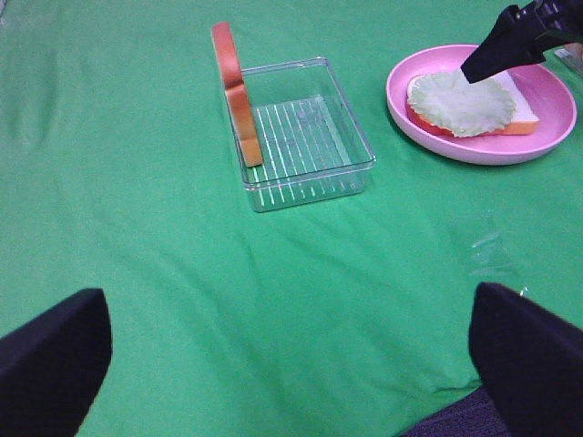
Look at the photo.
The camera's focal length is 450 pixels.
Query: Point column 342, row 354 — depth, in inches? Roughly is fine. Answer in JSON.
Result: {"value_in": 14}
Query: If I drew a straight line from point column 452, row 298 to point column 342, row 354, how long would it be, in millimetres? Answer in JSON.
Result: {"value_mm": 111}
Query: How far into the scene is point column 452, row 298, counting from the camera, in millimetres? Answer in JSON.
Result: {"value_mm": 393}
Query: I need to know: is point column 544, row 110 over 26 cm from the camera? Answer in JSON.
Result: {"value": true}
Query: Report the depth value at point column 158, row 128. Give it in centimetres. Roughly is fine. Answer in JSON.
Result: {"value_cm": 55}
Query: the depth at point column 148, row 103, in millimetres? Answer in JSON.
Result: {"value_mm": 586}
